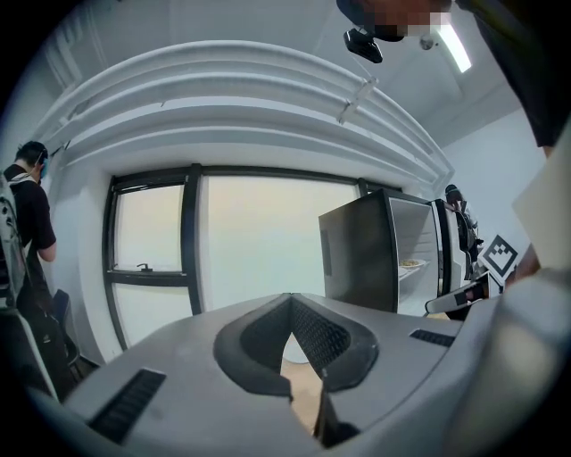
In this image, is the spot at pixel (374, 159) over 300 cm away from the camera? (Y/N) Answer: N.
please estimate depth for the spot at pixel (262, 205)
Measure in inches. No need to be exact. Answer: Around 43 in.
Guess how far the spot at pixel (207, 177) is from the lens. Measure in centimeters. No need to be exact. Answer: 100 cm or so.
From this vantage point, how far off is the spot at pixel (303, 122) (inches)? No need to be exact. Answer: Maybe 35 in.
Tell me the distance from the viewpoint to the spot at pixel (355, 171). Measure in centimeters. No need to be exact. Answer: It's about 125 cm away.
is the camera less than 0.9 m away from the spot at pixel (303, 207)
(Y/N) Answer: N.
